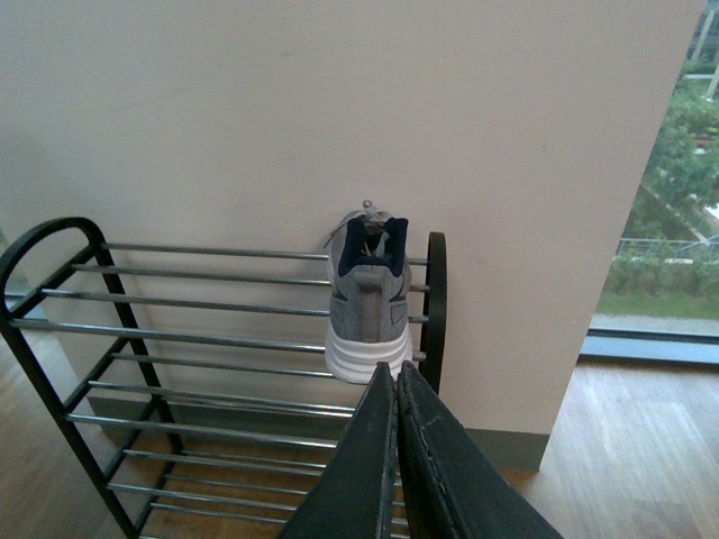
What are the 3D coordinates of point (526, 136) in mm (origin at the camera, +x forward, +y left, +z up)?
(522, -195, 162)

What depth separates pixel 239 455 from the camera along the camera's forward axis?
0.911 metres

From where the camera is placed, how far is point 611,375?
43.73 inches

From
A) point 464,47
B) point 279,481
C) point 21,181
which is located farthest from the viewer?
point 279,481

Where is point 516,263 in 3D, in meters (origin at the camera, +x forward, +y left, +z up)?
(0.617, -0.216, 0.016)

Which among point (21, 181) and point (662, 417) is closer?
point (21, 181)

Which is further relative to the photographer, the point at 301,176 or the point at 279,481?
the point at 279,481

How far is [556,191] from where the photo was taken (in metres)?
0.555

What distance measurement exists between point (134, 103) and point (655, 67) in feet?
1.941

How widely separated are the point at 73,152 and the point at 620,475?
1097mm

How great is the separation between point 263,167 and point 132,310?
0.358 meters

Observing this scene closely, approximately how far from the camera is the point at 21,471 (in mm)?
918

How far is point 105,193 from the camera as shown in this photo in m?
0.613

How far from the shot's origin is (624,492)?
0.850 metres

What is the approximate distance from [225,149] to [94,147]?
17.6 cm

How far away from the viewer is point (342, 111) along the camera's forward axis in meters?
0.525

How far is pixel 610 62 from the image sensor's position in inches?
18.41

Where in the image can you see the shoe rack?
(169, 337)
